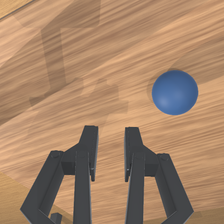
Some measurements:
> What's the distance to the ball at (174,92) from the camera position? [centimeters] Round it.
26 cm or so.
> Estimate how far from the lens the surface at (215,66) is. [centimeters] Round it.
Roughly 29 cm from the viewpoint.
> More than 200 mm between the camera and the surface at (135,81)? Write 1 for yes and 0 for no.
1
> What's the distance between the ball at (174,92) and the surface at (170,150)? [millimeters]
About 220 mm, straight-line.
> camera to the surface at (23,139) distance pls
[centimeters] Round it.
Roughly 42 cm from the viewpoint.
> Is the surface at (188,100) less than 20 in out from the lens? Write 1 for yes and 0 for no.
1
